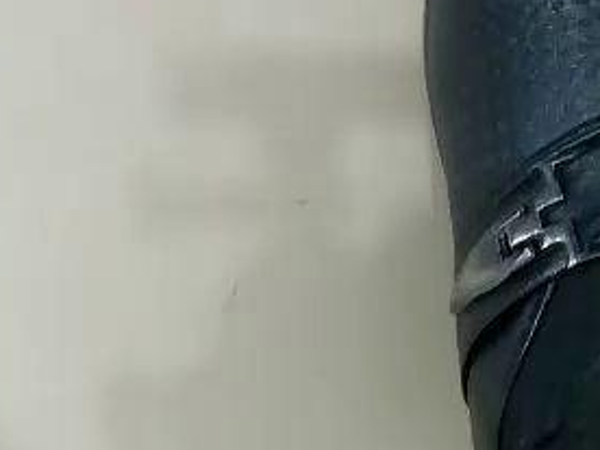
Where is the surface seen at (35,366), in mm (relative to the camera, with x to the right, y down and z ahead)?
(-84, 43, 236)

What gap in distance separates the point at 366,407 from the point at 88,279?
3.61 inches

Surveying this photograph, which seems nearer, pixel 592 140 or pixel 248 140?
pixel 592 140

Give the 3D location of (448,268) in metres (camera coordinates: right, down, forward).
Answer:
(0.042, 0.012, 0.220)

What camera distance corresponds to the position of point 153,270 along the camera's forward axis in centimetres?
22.8

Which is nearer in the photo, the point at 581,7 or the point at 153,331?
the point at 581,7

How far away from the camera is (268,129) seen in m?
0.219

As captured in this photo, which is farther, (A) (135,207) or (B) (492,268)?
(A) (135,207)

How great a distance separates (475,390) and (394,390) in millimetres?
71

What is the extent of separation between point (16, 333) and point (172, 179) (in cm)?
7.1

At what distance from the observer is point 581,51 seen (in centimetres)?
15.1

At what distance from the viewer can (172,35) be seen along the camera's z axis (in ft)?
0.712

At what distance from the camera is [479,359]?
15.8 centimetres

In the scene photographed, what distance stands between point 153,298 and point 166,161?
0.040 meters

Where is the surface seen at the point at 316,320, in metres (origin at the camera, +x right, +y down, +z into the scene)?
(0.005, 0.027, 0.226)

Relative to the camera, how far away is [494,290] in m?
0.153

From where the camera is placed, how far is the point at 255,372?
0.230m

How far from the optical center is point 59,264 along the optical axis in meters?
0.230

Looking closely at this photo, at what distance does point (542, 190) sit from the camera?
0.147 m

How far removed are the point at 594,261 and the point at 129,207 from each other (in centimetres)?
13.8
